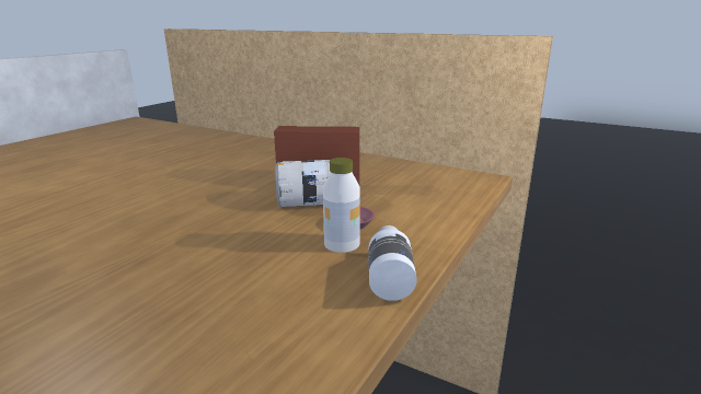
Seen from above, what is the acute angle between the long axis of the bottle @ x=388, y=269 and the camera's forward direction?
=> 2°
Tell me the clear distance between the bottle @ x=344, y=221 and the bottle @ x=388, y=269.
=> 1.2 in
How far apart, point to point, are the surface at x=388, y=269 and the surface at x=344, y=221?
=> 4.8 in
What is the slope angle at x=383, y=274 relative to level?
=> 90°
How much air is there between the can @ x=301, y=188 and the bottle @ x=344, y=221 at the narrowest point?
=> 3.5 in
